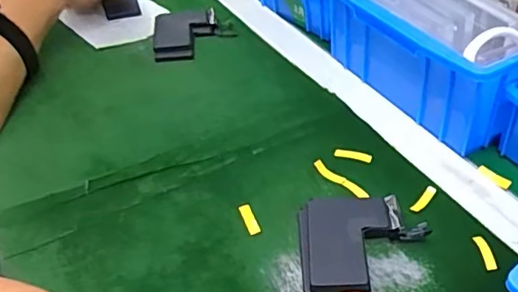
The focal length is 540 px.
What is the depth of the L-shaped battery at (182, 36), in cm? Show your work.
Edge pixels: (154, 28), (217, 28)
Physical size ≈ 6.7 cm
Size in pixels = 217 - 154 = 63 px
Distance = focal length · physical size / size in pixels = 540 · 6.7 / 63 = 57.4 cm
